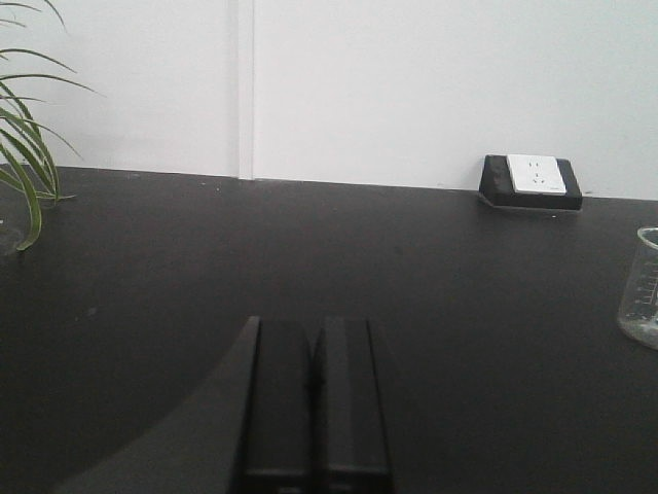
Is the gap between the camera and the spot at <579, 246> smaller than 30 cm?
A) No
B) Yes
A
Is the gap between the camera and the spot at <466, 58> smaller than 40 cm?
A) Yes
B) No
B
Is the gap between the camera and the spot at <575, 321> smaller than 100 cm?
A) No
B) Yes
B
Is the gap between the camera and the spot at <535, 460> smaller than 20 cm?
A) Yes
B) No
B
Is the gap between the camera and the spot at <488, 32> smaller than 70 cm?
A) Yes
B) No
B
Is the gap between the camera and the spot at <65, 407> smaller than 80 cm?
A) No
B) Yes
B
